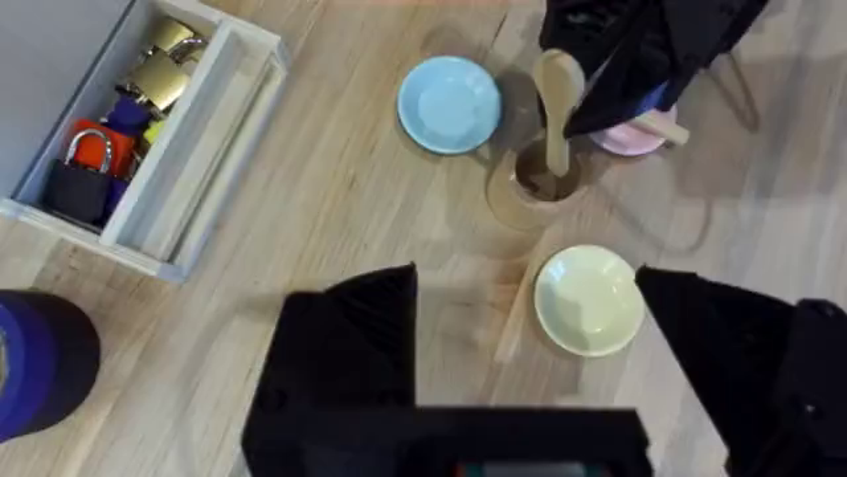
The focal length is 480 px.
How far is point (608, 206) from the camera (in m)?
0.371
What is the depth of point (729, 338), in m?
0.134
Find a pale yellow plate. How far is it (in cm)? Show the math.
Location: (589, 300)
Opposite edges: (571, 248), (606, 354)
Size in pixels = sqrt((606 - 571)**2 + (354 - 248)**2) = 112 px
Actual size ~ 7.8 cm
Distance = focal length * actual size / size in pixels = 480 * 7.8 / 112 = 33.4 cm
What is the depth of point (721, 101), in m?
0.393
